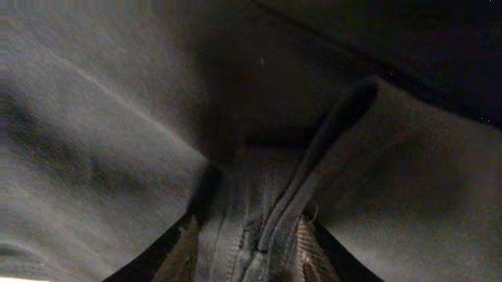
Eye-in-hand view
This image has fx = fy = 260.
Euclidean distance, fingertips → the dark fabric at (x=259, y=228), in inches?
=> 0.2
